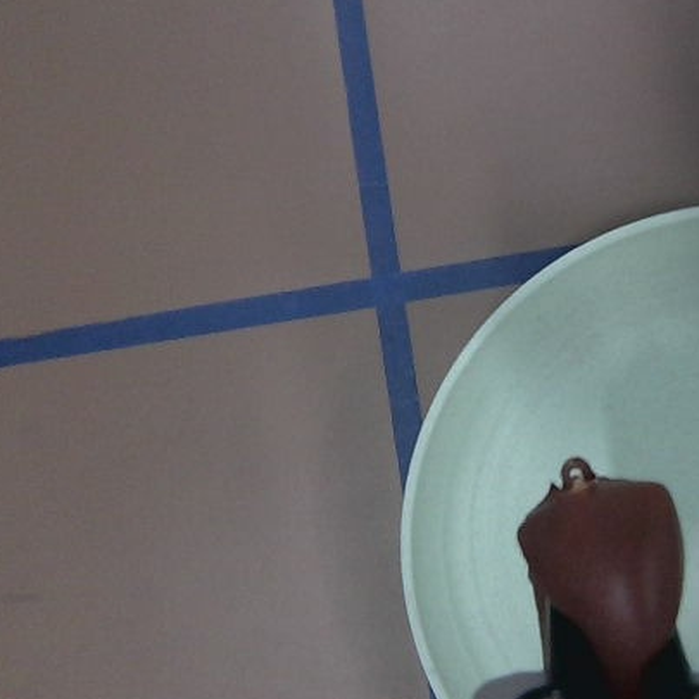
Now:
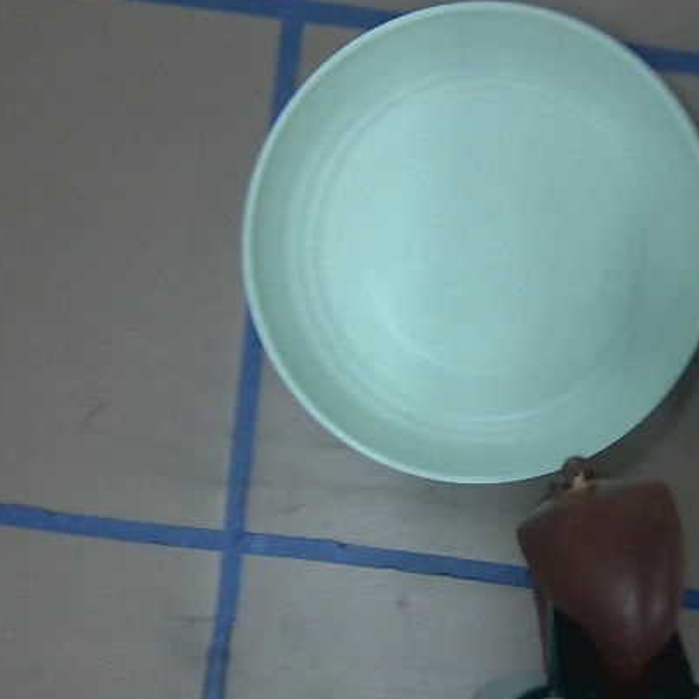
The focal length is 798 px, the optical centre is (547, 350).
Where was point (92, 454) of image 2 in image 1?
out of view
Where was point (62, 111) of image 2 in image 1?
[139, 496]
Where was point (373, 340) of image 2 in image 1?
hidden
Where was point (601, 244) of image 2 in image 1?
out of view
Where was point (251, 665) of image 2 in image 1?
out of view
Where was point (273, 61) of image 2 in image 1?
[384, 359]
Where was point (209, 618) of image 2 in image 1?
out of view
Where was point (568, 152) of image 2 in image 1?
out of view
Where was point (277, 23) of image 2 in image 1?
[373, 312]
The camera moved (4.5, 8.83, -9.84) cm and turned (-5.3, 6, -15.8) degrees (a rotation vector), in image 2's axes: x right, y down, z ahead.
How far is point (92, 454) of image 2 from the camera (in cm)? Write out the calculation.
Same point in image 1: out of view, so can't triangulate
Depth ≈ 36.6 cm
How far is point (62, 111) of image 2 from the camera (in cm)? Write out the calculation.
Same point in image 1: (139, 496)
Lens distortion: small
Without the rotation = (139, 496) rotated by (5.3, -6, 15.8) degrees = (15, 294)
Disparity in y = 294 - 111 = 183 px
Pixels from centre = 294 - 350 = -56 px
Depth = (focal length × move down - pixels from centre × move ahead) / disparity = (798 × 8.83 - (-56) × (-9.84)) / 183 = (7046.34 - 551.04) / 183 = 6495.3 / 183 = 35.5 cm
